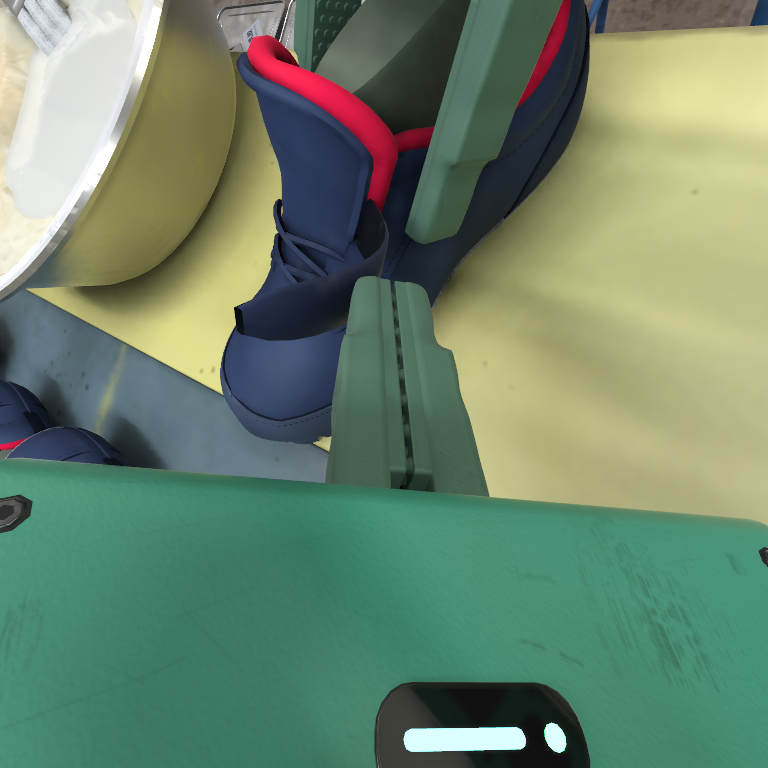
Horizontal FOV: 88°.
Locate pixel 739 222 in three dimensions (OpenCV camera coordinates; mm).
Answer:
(152, -69, 168)

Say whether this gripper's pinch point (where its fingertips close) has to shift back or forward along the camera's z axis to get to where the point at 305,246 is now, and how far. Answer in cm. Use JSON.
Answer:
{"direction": "forward", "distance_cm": 2.2}

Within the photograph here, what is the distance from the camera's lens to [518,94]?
0.404 ft

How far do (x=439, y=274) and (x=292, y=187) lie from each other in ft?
0.276

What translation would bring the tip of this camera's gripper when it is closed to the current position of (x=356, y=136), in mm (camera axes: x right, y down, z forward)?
(-8, -40, -19)

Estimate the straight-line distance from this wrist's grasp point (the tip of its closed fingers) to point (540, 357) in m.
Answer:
0.099

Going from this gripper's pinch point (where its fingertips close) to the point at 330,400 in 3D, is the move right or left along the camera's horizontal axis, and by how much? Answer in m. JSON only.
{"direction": "left", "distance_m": 0.028}

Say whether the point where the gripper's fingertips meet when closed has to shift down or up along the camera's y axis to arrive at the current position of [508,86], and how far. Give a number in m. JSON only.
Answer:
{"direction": "up", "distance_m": 0.052}

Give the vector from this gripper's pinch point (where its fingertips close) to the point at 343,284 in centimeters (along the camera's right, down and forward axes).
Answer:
(-1.2, 0.7, -2.4)

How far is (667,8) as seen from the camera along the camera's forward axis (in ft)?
2.793

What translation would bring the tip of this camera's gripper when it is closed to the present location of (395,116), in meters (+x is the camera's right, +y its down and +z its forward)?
(0.004, -0.059, -0.001)

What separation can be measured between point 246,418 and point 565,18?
21.6 centimetres

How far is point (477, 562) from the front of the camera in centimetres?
4.6

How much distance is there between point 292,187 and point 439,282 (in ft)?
0.291

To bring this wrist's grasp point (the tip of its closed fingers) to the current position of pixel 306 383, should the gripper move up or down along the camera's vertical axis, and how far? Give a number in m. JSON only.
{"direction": "down", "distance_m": 0.037}

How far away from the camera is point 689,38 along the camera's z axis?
0.600 feet

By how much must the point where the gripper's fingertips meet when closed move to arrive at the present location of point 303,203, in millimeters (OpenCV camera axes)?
(-31, -33, 11)

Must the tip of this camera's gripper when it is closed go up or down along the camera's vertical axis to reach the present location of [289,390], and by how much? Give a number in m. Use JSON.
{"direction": "down", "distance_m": 0.040}

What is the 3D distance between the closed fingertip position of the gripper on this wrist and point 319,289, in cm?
3.6

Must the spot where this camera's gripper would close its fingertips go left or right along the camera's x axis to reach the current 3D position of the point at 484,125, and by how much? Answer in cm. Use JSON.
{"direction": "right", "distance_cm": 3.2}
